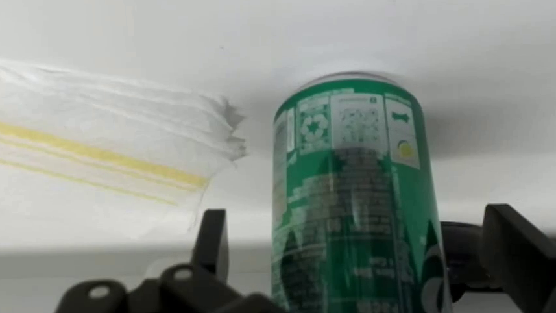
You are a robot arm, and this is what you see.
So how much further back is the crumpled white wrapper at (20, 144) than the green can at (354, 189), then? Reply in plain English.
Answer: The range offset of the crumpled white wrapper at (20, 144) beyond the green can at (354, 189) is 6.3 cm.
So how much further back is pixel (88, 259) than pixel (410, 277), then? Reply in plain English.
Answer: The range offset of pixel (88, 259) beyond pixel (410, 277) is 23.8 cm.
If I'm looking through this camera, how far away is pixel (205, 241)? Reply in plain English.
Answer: The distance between the lens and pixel (205, 241) is 13.3 cm.
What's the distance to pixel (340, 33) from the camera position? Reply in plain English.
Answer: Pixel (340, 33) sits 15.1 cm from the camera.
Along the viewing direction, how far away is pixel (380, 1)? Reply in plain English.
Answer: The distance between the camera and pixel (380, 1) comes out to 14.0 cm.
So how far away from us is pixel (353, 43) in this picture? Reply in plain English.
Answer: The range from the camera to pixel (353, 43) is 15.5 cm.
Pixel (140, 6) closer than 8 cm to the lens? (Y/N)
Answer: N
